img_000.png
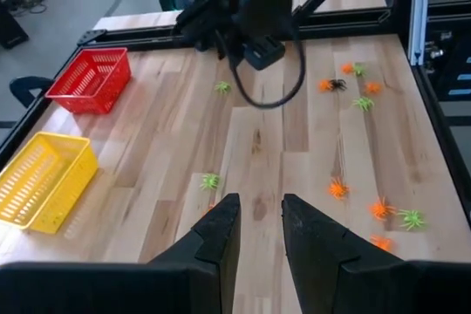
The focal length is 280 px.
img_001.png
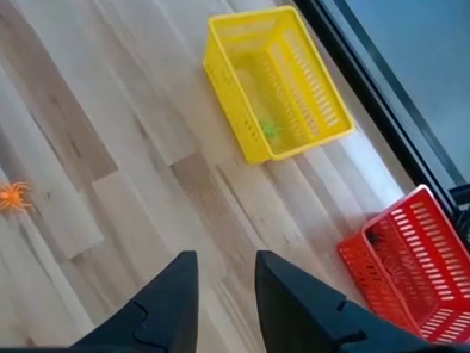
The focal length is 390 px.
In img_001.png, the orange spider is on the left.
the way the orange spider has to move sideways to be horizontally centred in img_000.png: left.
